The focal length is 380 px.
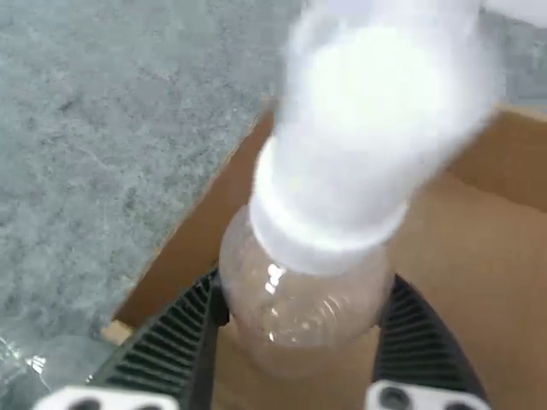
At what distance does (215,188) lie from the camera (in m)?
0.203

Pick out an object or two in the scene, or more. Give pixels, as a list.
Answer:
- clear bottle [299,308]

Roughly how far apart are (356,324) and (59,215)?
0.743ft

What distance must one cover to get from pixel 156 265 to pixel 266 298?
91 mm

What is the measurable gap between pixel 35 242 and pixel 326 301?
22.0 centimetres

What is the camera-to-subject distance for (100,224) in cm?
25.5

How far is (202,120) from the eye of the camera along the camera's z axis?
30.6 centimetres

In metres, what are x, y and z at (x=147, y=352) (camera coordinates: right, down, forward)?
(-0.030, 0.033, 0.087)

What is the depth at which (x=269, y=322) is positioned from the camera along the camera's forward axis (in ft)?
0.357

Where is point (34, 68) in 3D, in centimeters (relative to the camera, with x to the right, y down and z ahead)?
(-21.0, -11.7, 32.9)

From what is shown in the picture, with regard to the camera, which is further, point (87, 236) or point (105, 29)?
point (105, 29)

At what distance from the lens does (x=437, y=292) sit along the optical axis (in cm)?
23.4

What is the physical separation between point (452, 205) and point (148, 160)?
217mm

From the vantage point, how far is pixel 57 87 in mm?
318

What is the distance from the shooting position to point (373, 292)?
0.105 m

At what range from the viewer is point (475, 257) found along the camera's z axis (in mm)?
244
